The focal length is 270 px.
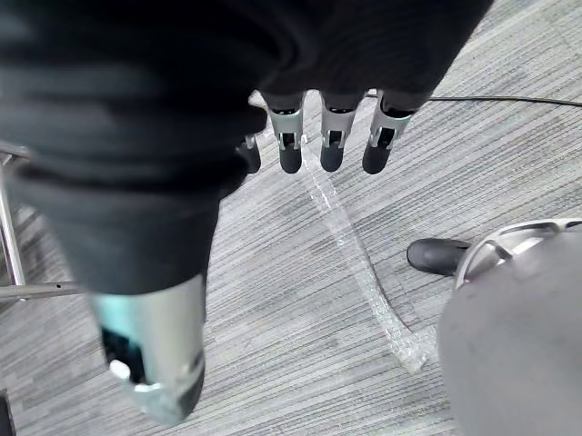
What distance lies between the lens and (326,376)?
0.574m

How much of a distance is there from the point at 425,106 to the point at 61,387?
4.037 feet

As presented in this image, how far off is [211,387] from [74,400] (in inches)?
18.92

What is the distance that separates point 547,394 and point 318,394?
59.7cm

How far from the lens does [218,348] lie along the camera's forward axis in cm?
67.4

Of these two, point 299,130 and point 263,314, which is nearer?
point 299,130

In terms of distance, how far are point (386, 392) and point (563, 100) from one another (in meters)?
0.607

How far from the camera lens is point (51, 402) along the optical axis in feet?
2.764

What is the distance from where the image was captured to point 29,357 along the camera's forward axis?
0.892 m

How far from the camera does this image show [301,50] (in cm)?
6.1

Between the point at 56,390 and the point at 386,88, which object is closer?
the point at 386,88

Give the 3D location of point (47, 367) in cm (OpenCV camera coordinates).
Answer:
(-74.0, 43.6, 85.4)

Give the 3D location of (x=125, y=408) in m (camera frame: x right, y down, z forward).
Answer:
(-0.426, 0.485, 0.740)

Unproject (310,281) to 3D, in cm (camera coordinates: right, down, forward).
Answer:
(5.8, 11.5, 60.3)

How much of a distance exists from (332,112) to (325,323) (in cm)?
52.2

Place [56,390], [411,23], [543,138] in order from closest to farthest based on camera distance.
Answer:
[411,23] → [543,138] → [56,390]

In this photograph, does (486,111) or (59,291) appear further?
(59,291)

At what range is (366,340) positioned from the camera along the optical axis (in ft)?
1.815

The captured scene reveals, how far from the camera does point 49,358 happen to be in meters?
0.853

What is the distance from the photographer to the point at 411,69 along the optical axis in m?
0.075

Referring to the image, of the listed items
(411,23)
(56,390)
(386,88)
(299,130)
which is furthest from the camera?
(56,390)

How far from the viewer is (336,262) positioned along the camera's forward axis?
0.586 metres
